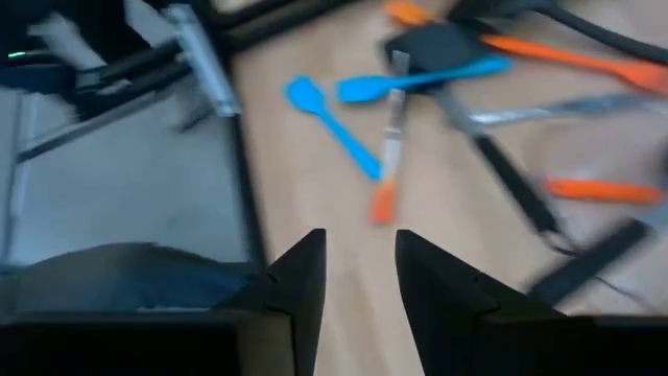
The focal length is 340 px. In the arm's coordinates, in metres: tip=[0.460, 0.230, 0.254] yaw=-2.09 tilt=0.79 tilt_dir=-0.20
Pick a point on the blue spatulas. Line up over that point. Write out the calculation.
Blue spatulas: at (339, 127)
Spot straight below the gripper: (421, 296)
Offset right in the picture ≈ -0.081 m
Offset up in the picture ≈ 0.204 m
Picture right, in the arm's axes = (cos(yaw), sin(yaw)) = (cos(-2.09), sin(-2.09)) = (-0.496, -0.868)
Picture up, in the arm's axes = (-sin(yaw), cos(yaw)) = (0.868, -0.496)
Move = offset right × picture right + offset up × picture up = -0.081 × (-0.496, -0.868) + 0.204 × (0.868, -0.496) = (0.217, -0.031) m
New position = tip + move = (0.460, 0.230) + (0.217, -0.031) = (0.677, 0.199) m
Distance to move = √(0.217² + (-0.031)²) = 0.219 m
Lined up to begin with (within 0.02 m)? 0.219 ≥ 0.02, so no
